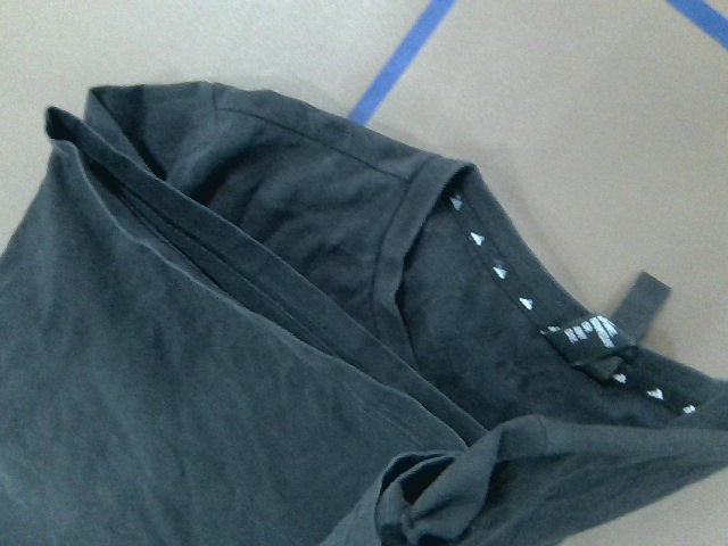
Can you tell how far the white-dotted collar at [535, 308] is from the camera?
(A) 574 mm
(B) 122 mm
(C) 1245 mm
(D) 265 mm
(D)
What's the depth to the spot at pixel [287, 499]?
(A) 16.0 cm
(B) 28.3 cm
(B)
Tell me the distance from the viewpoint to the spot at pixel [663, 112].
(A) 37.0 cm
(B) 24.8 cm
(B)
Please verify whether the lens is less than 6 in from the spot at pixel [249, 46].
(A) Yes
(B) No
(B)
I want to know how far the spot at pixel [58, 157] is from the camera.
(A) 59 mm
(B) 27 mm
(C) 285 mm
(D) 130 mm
(C)
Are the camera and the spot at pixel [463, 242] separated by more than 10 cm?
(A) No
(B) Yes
(B)
